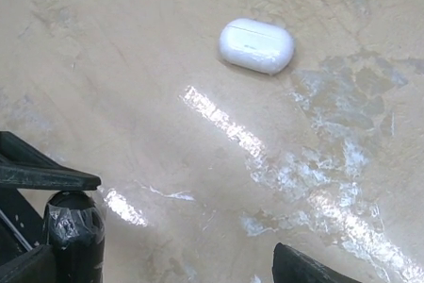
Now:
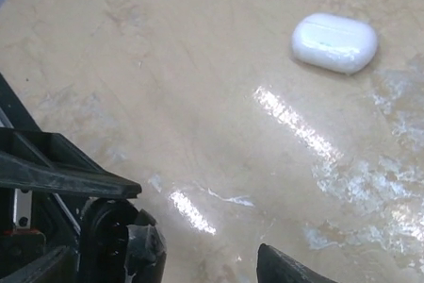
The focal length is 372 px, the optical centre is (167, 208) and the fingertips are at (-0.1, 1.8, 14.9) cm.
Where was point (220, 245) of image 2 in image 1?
[165, 240]
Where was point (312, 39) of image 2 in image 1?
[237, 42]
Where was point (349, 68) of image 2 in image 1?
[271, 69]
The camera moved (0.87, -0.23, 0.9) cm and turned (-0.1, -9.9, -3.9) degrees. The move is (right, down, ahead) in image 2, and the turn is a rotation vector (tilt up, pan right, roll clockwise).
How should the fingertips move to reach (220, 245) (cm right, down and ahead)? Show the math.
In image 1: (165, 240)
Lens distortion: small
With the camera's turn undone = (165, 240) rotated by (0.1, 9.9, 3.9) degrees = (228, 242)
Disparity in x = 228 - 220 = 8 px, too small to triangulate
Depth ≈ 33.5 cm
Right of the camera = (x - centre x) · depth / focal length = (220 - 167) · 33.5 / 372 = 4.8 cm
Down from the camera = (y - centre y) · depth / focal length = (245 - 208) · 33.5 / 372 = 3.3 cm
From the fingertips = (right, down, depth) - fingertips = (4.8, 3.3, 33.5) - (-0.1, 1.8, 14.9) = (4.9, 1.5, 18.6) cm
If I closed now, would that point be between the fingertips? no
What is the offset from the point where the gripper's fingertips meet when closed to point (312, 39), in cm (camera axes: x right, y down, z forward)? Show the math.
In image 1: (237, 42)
Lens distortion: small
With the camera's turn undone = (237, 42) rotated by (0.1, 9.9, 3.9) degrees = (319, 40)
Disparity in x = 319 - 312 = 7 px, too small to triangulate
Depth ≈ 29.8 cm
Right of the camera ≈ 11.7 cm
Down from the camera ≈ -13.7 cm
From the fingertips = (right, down, depth) - fingertips = (11.7, -13.7, 29.8) - (-0.1, 1.8, 14.9) = (11.8, -15.5, 14.9) cm
If I closed now, would that point be between the fingertips? no
